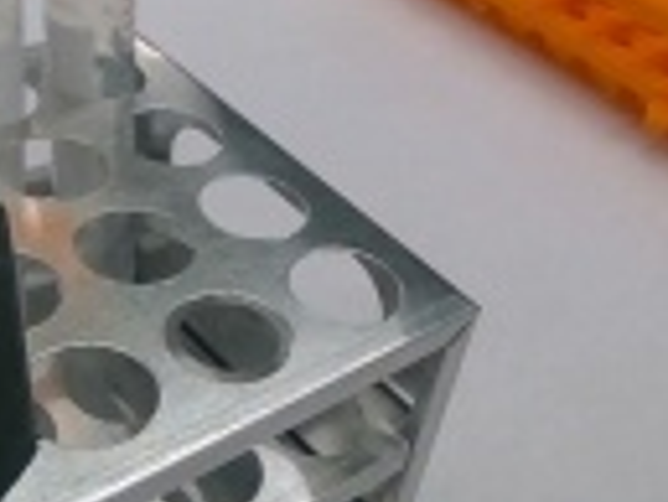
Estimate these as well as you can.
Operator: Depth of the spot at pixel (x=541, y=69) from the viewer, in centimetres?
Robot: 41.5 cm
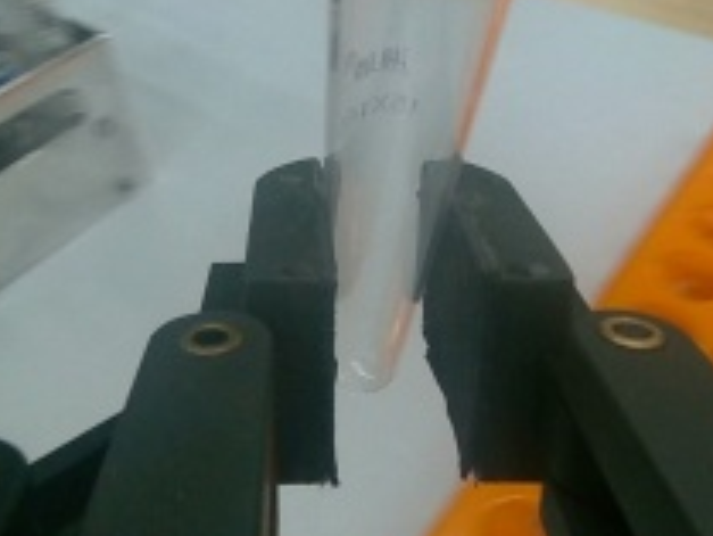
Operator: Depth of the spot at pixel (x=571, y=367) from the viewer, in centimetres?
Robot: 7.5 cm
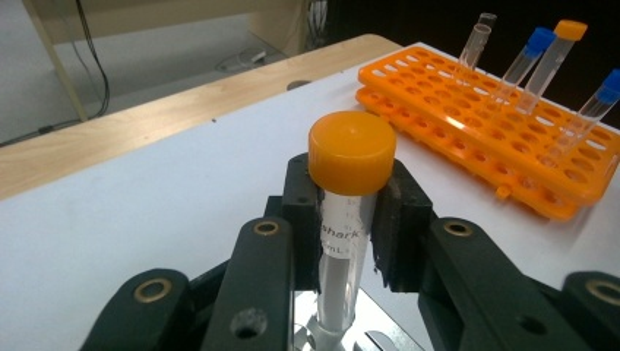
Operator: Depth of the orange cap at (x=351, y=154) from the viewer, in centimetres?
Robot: 8.1 cm
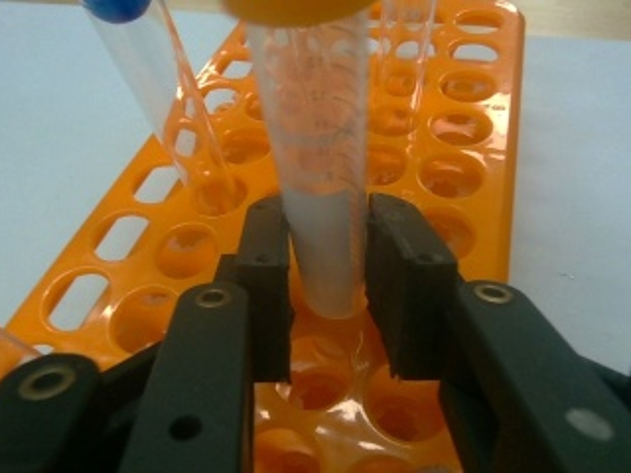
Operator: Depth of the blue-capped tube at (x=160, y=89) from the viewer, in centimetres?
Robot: 9.3 cm
